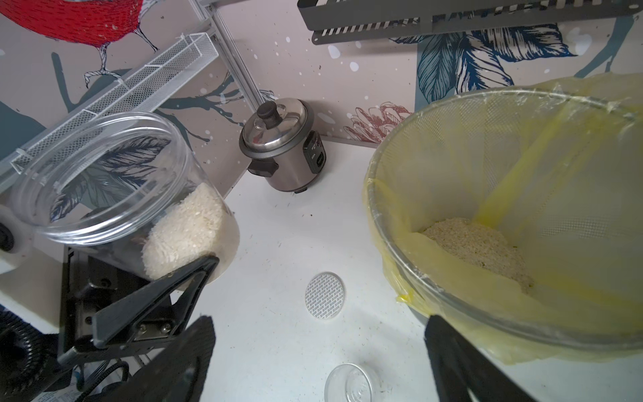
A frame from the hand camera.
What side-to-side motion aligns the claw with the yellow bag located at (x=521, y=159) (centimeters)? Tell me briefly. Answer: Roughly 26.9 centimeters right for the yellow bag located at (x=521, y=159).
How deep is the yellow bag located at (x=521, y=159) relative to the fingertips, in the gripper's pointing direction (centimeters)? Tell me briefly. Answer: 23.3 centimeters from the fingertips.
